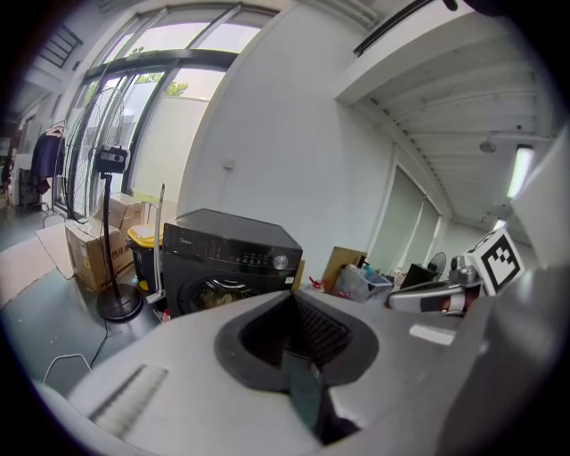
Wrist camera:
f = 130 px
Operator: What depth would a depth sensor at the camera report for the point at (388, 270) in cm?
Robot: Around 248.6cm.
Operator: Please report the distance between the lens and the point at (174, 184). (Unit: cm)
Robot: 113.3cm or so.
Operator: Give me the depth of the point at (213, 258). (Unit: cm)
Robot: Maybe 46.3cm.
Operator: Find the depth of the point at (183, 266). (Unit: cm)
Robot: 43.9cm, roughly.
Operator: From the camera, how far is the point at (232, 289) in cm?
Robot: That's 84.6cm.
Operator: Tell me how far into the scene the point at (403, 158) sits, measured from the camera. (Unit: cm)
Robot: The depth is 173.9cm.
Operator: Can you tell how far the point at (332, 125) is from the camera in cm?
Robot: Roughly 119.2cm from the viewpoint.
